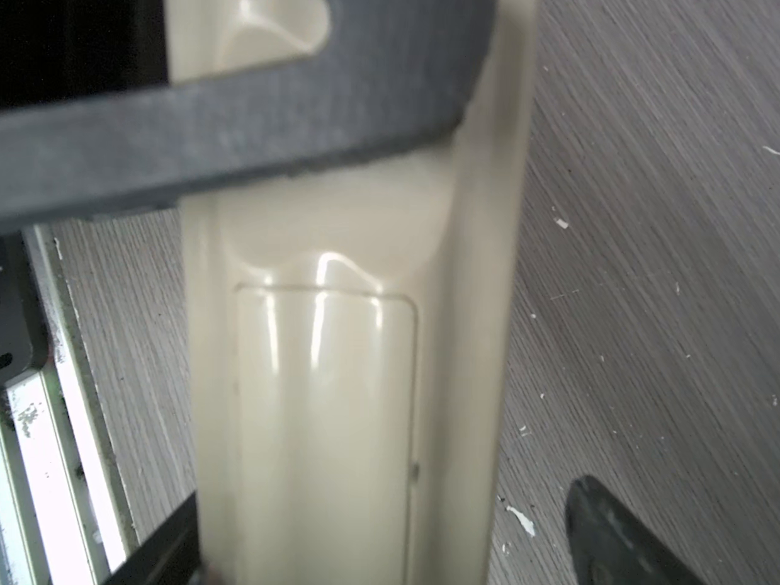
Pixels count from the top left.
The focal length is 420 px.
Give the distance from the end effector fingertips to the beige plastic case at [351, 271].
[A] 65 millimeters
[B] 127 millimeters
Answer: [A] 65 millimeters
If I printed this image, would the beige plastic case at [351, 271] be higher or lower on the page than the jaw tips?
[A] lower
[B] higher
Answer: [B] higher
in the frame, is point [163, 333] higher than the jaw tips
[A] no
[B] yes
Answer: [B] yes
